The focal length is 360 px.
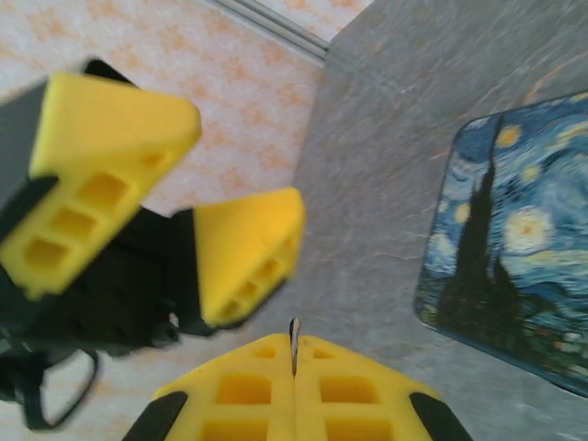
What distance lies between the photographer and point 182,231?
17.5 centimetres

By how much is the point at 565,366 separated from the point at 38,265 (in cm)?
18.4

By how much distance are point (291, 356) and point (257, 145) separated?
2.253 feet

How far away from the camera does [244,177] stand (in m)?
0.73

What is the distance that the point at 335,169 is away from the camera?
1.741ft

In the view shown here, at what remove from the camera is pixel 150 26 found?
2.143 ft

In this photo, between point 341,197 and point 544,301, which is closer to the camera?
point 544,301

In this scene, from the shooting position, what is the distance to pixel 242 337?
719 millimetres

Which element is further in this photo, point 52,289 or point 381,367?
point 52,289

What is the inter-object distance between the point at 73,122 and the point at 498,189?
0.19 meters

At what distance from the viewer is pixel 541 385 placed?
210 mm

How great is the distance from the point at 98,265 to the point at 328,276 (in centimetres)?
34.5

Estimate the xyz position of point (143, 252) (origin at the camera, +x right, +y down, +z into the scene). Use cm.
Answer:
(-7.1, 1.6, 16.5)

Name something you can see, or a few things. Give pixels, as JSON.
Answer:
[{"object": "thin pale metal key", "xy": [294, 336]}]

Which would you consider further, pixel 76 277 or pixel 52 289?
pixel 76 277

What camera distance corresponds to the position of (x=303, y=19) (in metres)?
0.71

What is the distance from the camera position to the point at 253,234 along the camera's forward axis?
0.487ft

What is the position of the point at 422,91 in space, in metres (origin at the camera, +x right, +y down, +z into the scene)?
(0.139, -0.141, 0.399)
